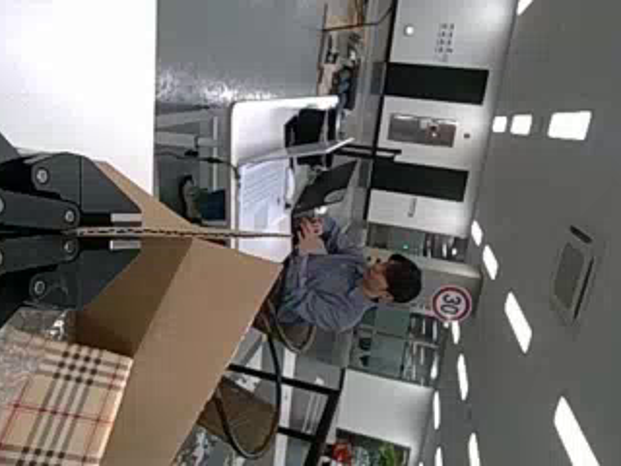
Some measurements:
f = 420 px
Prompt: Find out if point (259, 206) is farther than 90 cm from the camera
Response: yes

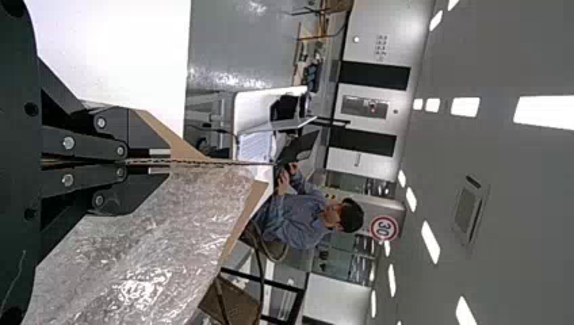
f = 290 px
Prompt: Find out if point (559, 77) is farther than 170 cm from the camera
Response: yes

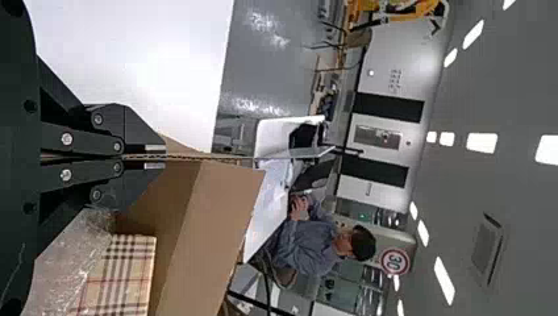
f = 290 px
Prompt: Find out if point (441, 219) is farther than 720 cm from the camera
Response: no

